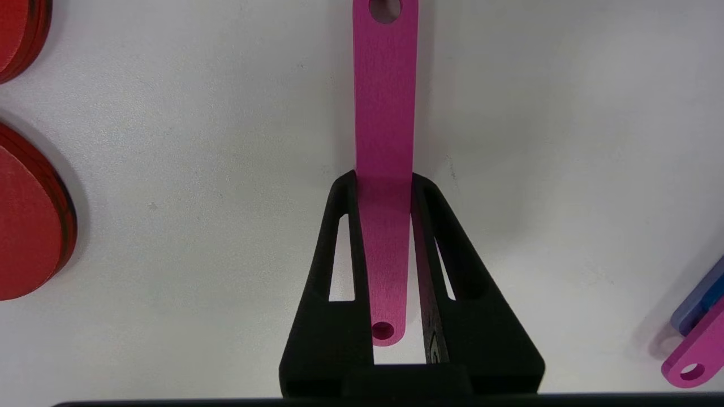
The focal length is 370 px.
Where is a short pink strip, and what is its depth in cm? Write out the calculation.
Pixel: (384, 113)
Edge pixels: (356, 173), (412, 173)
Span in the image = 412 − 356 = 56 px
Real span ≈ 1.7 cm
Distance from the camera = focal length × real span / span in the image = 370 × 1.7 / 56 = 11.2 cm
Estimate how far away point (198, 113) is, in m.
0.116
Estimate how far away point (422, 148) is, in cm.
12.2
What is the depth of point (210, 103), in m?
0.115
